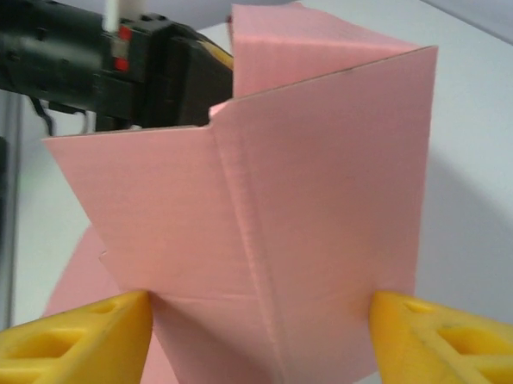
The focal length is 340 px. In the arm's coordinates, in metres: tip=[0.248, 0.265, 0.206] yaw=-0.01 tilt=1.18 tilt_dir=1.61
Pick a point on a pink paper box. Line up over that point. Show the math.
Pink paper box: pixel (262, 222)
Where the gripper would land: (264, 304)
Offset right in the image ≈ 0.003 m
Offset up in the image ≈ 0.008 m
Image right, in the arm's axes = (cos(yaw), sin(yaw)) = (cos(-0.01), sin(-0.01)) = (1.000, -0.010)
Image up, in the arm's axes = (-sin(yaw), cos(yaw)) = (0.010, 1.000)
Move = offset right × image right + offset up × image up = 0.003 × (1.000, -0.010) + 0.008 × (0.010, 1.000) = (0.003, 0.008) m
Target = tip + move = (0.248, 0.265) + (0.003, 0.008) = (0.251, 0.273) m
Distance to move = √(0.003² + 0.008²) = 0.009 m
Already lined up (within 0.02 m)? 0.009 < 0.02, so yes
